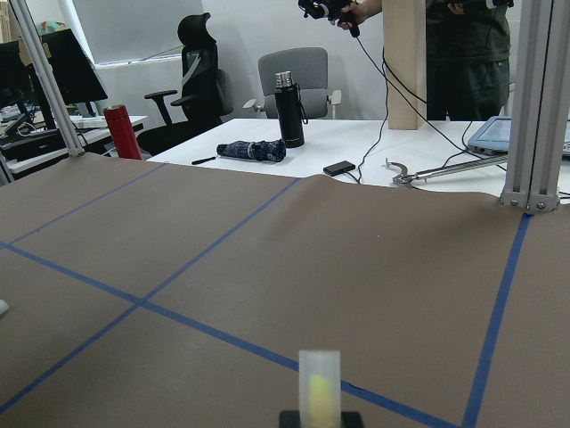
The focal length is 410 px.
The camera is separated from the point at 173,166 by 101 cm.
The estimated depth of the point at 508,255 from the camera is 50 cm.
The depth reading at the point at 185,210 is 77 cm.
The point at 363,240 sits 58 cm from the camera.
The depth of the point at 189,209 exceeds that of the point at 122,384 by 35 cm.
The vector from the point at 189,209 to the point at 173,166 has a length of 28 cm.
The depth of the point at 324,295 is 49 cm.
